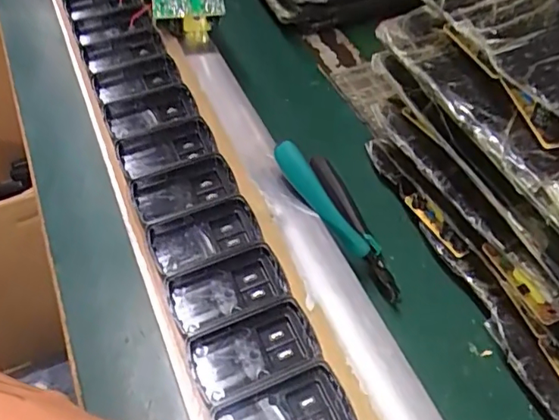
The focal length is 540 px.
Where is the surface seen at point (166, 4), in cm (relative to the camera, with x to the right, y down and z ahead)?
(-10.1, -18.3, 48.1)

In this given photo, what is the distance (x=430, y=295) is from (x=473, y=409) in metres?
0.081

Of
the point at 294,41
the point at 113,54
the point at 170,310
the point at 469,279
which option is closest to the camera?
the point at 170,310

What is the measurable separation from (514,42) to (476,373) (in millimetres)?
210

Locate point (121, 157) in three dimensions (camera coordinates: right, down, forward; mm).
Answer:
(-117, -39, 399)

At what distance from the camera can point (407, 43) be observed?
34.9cm

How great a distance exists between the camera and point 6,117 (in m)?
0.842

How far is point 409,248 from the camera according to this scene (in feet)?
1.343

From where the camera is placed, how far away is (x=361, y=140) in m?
0.477

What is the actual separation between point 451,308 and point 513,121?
14.1 cm

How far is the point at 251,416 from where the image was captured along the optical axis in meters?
0.287

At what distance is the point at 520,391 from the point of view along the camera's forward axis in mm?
346

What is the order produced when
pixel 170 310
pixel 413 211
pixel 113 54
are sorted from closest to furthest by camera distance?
pixel 170 310 < pixel 413 211 < pixel 113 54

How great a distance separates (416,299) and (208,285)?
15.6 centimetres

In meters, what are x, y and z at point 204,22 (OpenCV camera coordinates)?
(-0.068, -0.168, 0.485)

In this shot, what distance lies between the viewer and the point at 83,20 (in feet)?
1.671

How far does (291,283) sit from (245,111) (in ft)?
0.534

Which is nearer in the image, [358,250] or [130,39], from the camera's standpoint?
[358,250]

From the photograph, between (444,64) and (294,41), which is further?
(294,41)

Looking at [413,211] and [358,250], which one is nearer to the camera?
[358,250]

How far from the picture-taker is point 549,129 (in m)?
0.289

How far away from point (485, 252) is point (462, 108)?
104 millimetres

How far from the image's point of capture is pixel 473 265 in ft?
1.263
